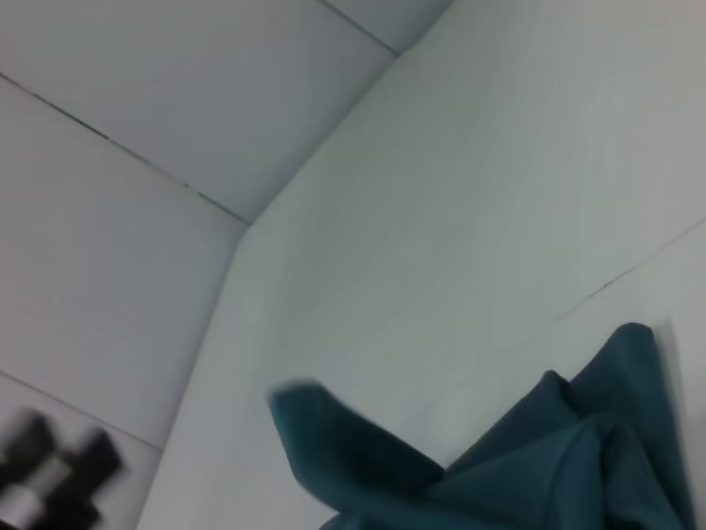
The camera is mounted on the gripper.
1. Measure the spot at pixel 619,400 to the spot at pixel 654,169, straight line. Use cm.
approx 14.4 cm
2. Length of the straight line joining the spot at pixel 261,151 and the spot at pixel 468,139, in cm?
51.7 cm
3. What is the depth value of the spot at pixel 531,209, in cm?
Depth: 59.0 cm.
4. Estimate the camera's range to the spot at pixel 468,139. Use cm.
It's 75.2 cm away.
5. What depth would a depth sensor at the camera report for the spot at pixel 619,400, in cm?
About 40.4 cm from the camera.
6. Estimate how far from the lens the spot at pixel 660,283 is. Use cm.
Maybe 43.4 cm.
